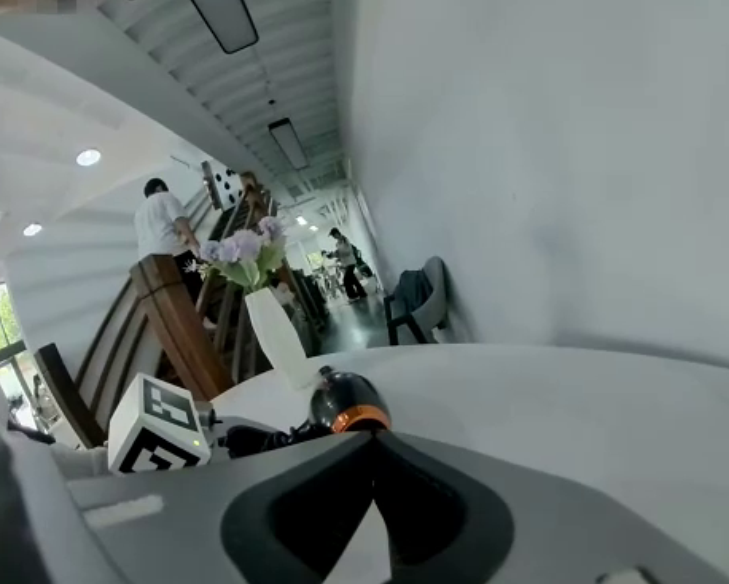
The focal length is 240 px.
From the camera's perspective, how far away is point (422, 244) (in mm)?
1410

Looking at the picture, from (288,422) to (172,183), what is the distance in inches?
195.69

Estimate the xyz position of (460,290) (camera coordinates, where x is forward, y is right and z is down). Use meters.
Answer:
(1.065, 0.445, -0.013)

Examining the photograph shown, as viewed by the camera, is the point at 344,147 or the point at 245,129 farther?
the point at 344,147

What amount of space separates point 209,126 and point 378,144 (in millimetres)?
1491

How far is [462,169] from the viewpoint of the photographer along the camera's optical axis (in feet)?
2.302

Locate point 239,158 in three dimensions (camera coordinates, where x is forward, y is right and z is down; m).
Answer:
(2.494, -1.443, -1.568)

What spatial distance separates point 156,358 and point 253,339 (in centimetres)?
133.8

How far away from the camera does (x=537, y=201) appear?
446 mm

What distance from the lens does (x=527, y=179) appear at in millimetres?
448

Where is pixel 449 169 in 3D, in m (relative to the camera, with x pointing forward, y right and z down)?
(0.781, 0.292, -0.437)

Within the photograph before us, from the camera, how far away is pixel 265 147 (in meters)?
2.758

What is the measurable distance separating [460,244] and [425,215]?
34.6cm

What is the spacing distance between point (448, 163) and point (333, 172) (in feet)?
12.889

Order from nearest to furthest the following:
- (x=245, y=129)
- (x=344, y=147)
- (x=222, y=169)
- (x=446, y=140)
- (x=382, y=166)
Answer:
(x=446, y=140) < (x=382, y=166) < (x=245, y=129) < (x=344, y=147) < (x=222, y=169)

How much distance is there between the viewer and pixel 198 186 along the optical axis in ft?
14.287

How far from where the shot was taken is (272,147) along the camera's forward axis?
2.836m

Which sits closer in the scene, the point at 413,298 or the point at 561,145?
the point at 561,145

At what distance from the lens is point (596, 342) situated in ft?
1.199

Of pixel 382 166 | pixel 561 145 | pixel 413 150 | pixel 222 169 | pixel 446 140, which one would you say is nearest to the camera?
pixel 561 145

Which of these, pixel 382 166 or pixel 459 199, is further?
pixel 382 166

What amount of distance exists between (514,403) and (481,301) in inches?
28.39

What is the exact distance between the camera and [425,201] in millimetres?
1119
